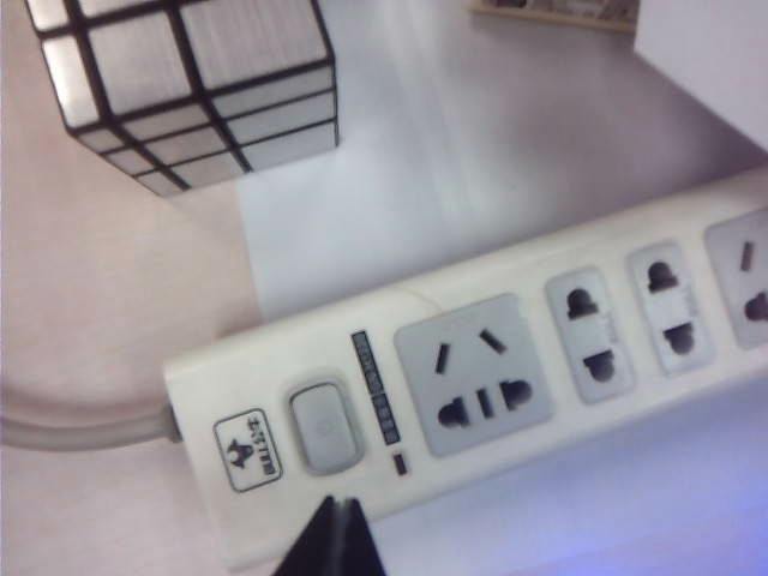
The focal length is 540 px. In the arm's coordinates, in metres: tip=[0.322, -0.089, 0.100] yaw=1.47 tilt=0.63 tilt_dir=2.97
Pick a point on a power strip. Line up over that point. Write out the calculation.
Power strip: at (388, 396)
Spot straight below the gripper: (348, 461)
Offset right in the picture ≈ 0.009 m
Offset up in the picture ≈ 0.016 m
Picture right, in the arm's axes = (cos(yaw), sin(yaw)) = (cos(1.47), sin(1.47)) = (0.101, 0.995)
Picture up, in the arm's axes = (-sin(yaw), cos(yaw)) = (-0.995, 0.101)
Move = offset right · picture right + offset up · picture up = 0.009 · (0.101, 0.995) + 0.016 · (-0.995, 0.101) = (-0.015, 0.011) m
New position = tip + move = (0.322, -0.089) + (-0.015, 0.011) = (0.307, -0.078) m
Length of the move = √((-0.015)² + 0.011²) = 0.019 m
Lined up already (within 0.02 m)? 0.019 < 0.02, so yes
